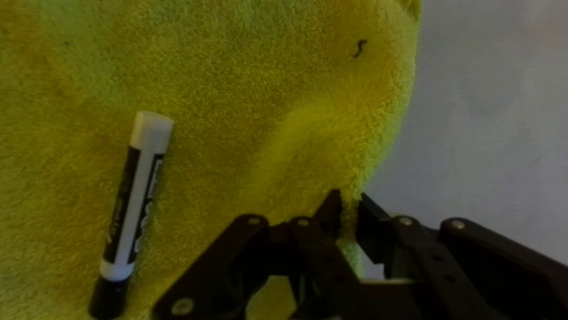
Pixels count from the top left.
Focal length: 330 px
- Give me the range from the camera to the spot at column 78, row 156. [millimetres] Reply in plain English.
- The estimated depth of the spot at column 78, row 156 from the camera is 180 millimeters.
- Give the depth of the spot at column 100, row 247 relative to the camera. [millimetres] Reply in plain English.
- From the viewpoint of this photo, the spot at column 100, row 247 is 189 millimeters away.
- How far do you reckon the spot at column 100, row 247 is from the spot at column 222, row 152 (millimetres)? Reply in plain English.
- Between the spot at column 100, row 247 and the spot at column 222, row 152, the distance is 90 millimeters.
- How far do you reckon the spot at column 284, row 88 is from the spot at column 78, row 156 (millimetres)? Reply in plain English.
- Going straight from the spot at column 284, row 88 to the spot at column 78, row 156 covers 120 millimeters.
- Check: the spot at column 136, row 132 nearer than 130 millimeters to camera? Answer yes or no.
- No.
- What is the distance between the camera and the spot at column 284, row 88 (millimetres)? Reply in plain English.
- The spot at column 284, row 88 has a depth from the camera of 184 millimeters.
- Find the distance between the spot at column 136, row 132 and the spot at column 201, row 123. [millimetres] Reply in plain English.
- Between the spot at column 136, row 132 and the spot at column 201, row 123, the distance is 34 millimeters.
